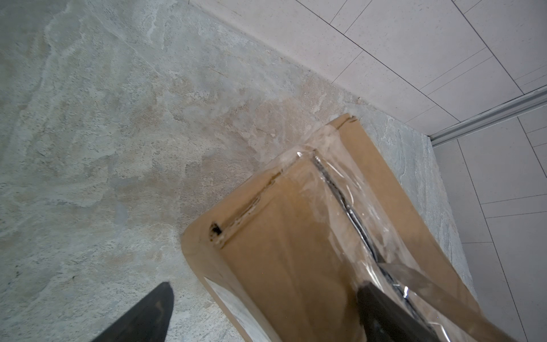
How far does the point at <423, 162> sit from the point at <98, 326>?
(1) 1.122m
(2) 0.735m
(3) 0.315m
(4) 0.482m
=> (2) 0.735m
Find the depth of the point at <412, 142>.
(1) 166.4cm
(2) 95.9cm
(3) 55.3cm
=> (3) 55.3cm
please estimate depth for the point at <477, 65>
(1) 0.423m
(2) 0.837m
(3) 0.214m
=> (1) 0.423m
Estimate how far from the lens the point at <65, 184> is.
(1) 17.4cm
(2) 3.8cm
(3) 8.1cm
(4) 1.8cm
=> (1) 17.4cm
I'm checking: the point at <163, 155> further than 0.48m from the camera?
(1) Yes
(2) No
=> (2) No
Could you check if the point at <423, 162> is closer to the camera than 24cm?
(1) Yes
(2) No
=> (2) No
